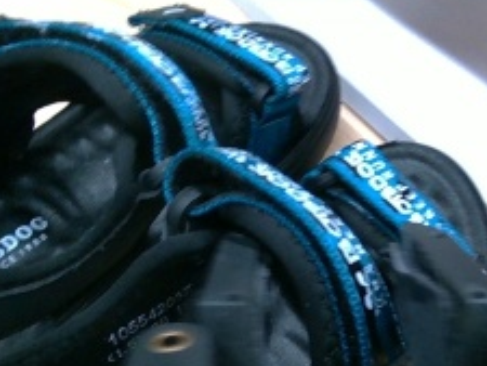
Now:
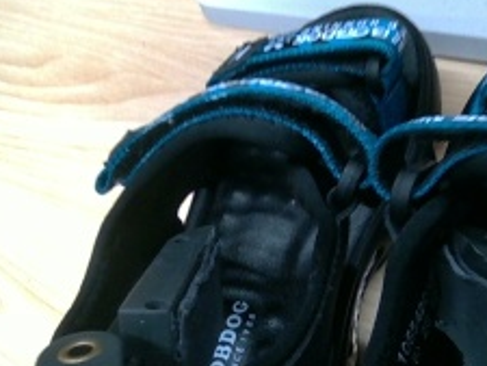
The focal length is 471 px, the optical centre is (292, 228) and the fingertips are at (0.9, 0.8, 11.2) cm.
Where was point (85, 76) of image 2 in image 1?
out of view
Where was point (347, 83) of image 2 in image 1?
[237, 91]
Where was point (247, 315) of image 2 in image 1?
[40, 233]
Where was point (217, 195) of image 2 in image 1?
[87, 119]
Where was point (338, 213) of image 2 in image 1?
[143, 192]
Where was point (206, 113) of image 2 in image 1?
[78, 44]
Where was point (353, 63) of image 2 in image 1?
[249, 78]
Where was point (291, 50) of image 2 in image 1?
[207, 35]
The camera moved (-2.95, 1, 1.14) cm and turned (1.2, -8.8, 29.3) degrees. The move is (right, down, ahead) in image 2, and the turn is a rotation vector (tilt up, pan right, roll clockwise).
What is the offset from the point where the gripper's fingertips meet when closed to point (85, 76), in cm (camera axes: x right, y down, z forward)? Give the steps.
Same point in image 1: out of view, so can't triangulate
Estimated depth ≈ 26.6 cm
Right of the camera = (x - centre x) × depth / focal length = (85 - 292) × 26.6 / 471 = -11.7 cm
Down from the camera = (y - centre y) × depth / focal length = (76 - 228) × 26.6 / 471 = -8.6 cm
Offset = (right, down, depth) - fingertips = (-11.7, -8.6, 26.6) - (0.9, 0.8, 11.2) = (-12.6, -9.4, 15.4) cm
Between the fingers? no
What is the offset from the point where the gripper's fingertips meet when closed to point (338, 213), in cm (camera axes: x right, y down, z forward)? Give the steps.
Same point in image 1: (143, 192)
Lens distortion: small
Without the rotation = (143, 192) rotated by (-1.2, 8.8, -29.3) degrees = (220, 260)
Shift in x = 220 - 338 = -118 px
Pixels from centre = 220 - 292 = -72 px
Depth = (focal length × move right - pixels from centre × move ahead) / shift = (471 × (-2.95) - (-72) × 1.14) / (-118) = (-1389.45 - (-82.08)) / (-118) = -1307.37 / (-118) = 11.1 cm
Right of the camera = (x - centre x) × depth / focal length = (338 - 292) × 11.1 / 471 = 1.1 cm
Down from the camera = (y - centre y) × depth / focal length = (213 - 228) × 11.1 / 471 = -0.4 cm
Offset = (right, down, depth) - fingertips = (1.1, -0.4, 11.1) - (0.9, 0.8, 11.2) = (0.2, -1.2, -0.1) cm
Between the fingers? maybe
